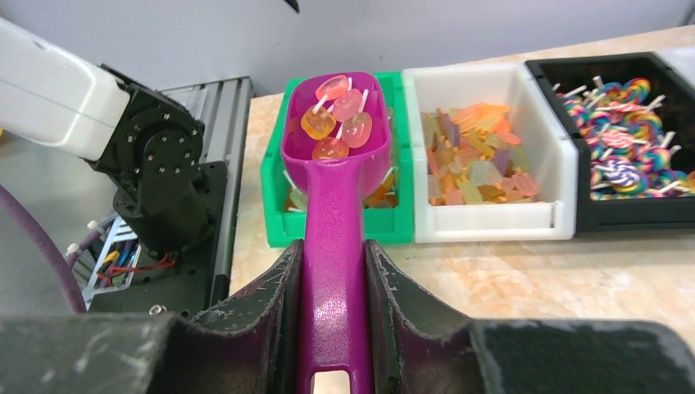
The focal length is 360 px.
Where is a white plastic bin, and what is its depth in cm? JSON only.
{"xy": [452, 86], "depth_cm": 36.7}
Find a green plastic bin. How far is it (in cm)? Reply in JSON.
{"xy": [389, 222], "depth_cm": 28.3}
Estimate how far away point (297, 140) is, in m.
0.205
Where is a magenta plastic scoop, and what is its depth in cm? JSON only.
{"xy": [336, 180], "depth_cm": 15.2}
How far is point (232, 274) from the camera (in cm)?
31.3
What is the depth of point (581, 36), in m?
0.566
